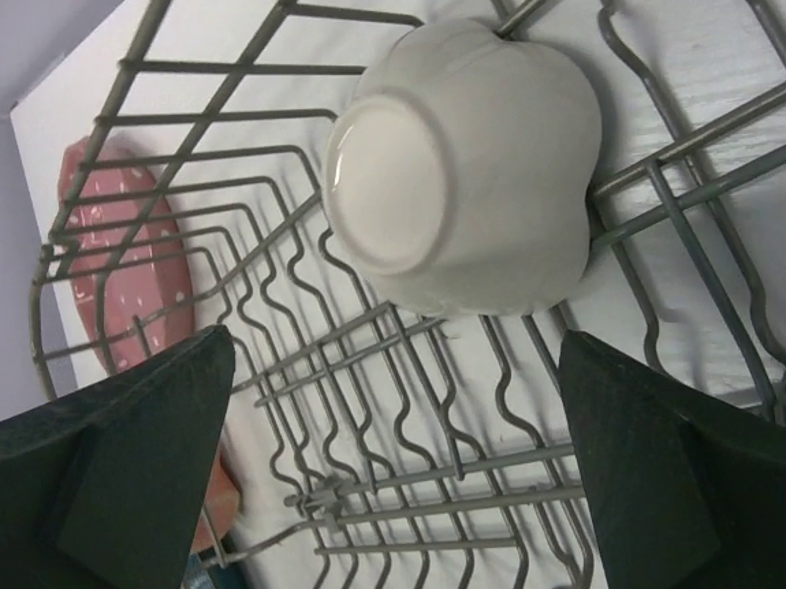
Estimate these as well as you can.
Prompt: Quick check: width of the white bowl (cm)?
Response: 7.7

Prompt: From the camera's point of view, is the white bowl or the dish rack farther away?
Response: dish rack

